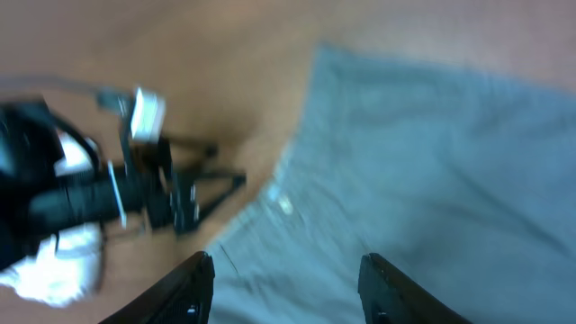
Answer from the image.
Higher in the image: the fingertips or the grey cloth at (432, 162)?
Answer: the grey cloth at (432, 162)
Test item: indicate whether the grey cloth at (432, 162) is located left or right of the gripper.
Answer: right
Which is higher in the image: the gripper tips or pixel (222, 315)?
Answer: the gripper tips
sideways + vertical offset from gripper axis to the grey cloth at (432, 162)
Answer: right: 160 millimetres, down: 63 millimetres
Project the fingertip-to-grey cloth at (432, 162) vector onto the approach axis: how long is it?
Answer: 219 millimetres
